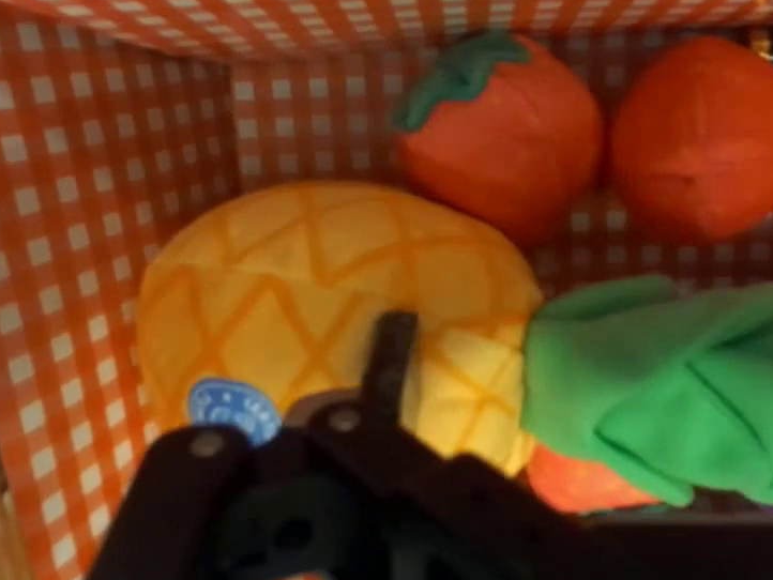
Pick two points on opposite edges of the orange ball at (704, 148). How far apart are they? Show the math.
Physical span ≈ 5.0 cm
Endpoints: (648, 233), (764, 60)
Span in pixels = √((764 − 648)² + (233 − 60)²) = 208 px
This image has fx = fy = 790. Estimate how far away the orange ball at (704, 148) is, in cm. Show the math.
Distance from the camera = focal length × physical span / span in pixels = 790 × 5.0 / 208 = 19.0 cm
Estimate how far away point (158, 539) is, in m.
0.090
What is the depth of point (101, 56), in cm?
17.9
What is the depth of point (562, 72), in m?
0.194
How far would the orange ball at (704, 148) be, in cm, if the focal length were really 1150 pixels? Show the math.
Distance from the camera = focal length × physical span / span in pixels = 1150 × 5.0 / 208 = 27.6 cm
